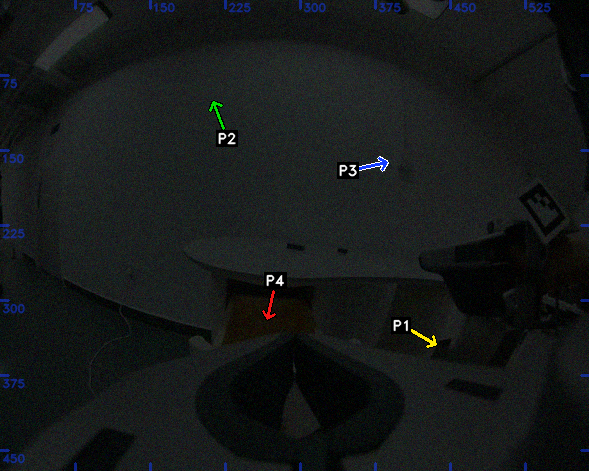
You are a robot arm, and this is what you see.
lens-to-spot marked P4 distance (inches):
19.4
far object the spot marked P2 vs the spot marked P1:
spot marked P2
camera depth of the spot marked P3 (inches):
37.4
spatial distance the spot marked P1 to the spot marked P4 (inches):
29.8
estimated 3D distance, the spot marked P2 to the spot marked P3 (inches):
45.2
